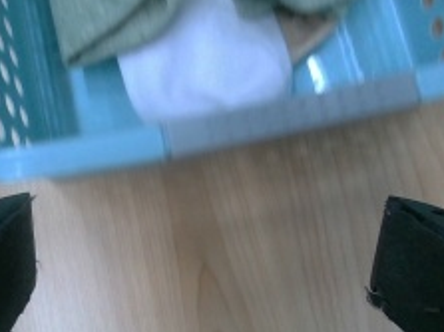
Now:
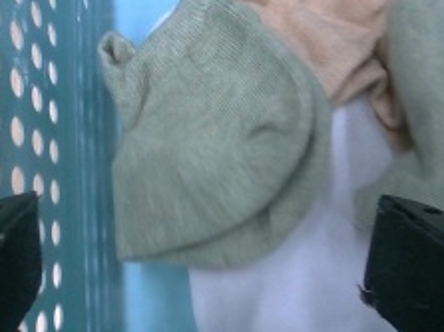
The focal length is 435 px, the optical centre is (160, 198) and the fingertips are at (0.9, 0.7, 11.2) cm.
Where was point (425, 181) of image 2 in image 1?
out of view
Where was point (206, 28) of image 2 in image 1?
out of view
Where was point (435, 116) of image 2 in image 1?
out of view
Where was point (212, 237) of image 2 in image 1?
[127, 16]
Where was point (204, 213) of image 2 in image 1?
out of view
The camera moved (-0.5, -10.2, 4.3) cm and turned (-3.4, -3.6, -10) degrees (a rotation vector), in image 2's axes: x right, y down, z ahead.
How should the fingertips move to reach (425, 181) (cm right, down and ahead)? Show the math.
Same point in image 1: out of view, so can't triangulate
Depth by eye ≈ 13.0 cm
Right of the camera = (x - centre x) * depth / focal length = (425 - 160) * 13.0 / 435 = 7.9 cm
Down from the camera = (y - centre y) * depth / focal length = (181 - 198) * 13.0 / 435 = -0.5 cm
Offset = (right, down, depth) - fingertips = (7.9, -0.5, 13.0) - (0.9, 0.7, 11.2) = (7.0, -1.2, 1.8) cm
Would closing now pinch that exact spot? no
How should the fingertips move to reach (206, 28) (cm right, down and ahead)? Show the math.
Same point in image 1: out of view, so can't triangulate
Depth by eye ≈ 15.6 cm
Right of the camera = (x - centre x) * depth / focal length = (206 - 160) * 15.6 / 435 = 1.6 cm
Down from the camera = (y - centre y) * depth / focal length = (28 - 198) * 15.6 / 435 = -6.1 cm
Offset = (right, down, depth) - fingertips = (1.6, -6.1, 15.6) - (0.9, 0.7, 11.2) = (0.7, -6.8, 4.4) cm
Would closing now pinch that exact spot? no
